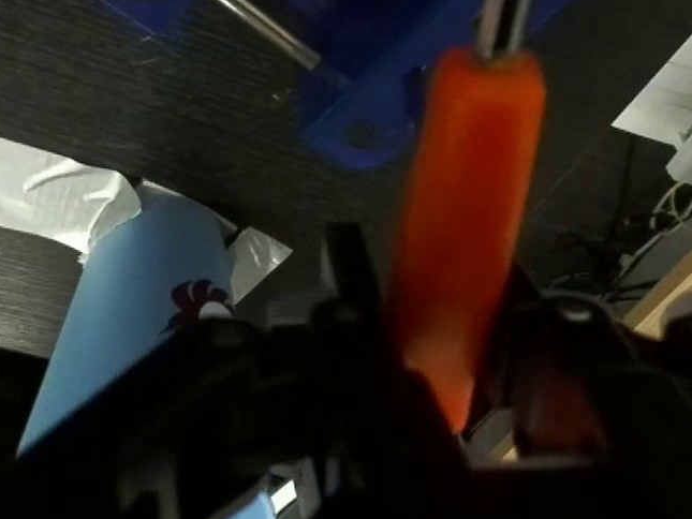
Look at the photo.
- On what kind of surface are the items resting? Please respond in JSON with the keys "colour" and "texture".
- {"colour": "dark", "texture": "fine streaks resembling wood grain"}
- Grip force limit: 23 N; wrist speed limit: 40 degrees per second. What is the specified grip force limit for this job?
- The specified grip force limit is 23 N.
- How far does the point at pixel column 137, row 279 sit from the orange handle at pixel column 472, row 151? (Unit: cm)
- Just about 22.1 centimetres.
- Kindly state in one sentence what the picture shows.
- The picture shows a close view of an orange-handled tool at a dark gripper, above a dark surface with blue and white items on it.
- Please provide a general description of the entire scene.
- A dark gripper in the foreground appears to hold a tool with an orange handle and a metal shaft. Beneath it is a dark surface with a blue flat piece, a light blue rounded object bearing a dark red design, and some crumpled white material. Papers and cables are visible toward the right side.
